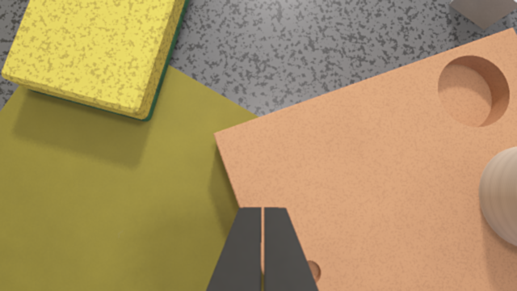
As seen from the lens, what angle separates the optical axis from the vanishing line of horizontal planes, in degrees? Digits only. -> 82
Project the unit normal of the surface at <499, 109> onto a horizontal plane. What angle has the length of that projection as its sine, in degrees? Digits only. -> 90
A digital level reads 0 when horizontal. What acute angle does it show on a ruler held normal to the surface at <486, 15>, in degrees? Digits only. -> 0
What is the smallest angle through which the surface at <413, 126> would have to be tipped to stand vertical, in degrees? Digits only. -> 90
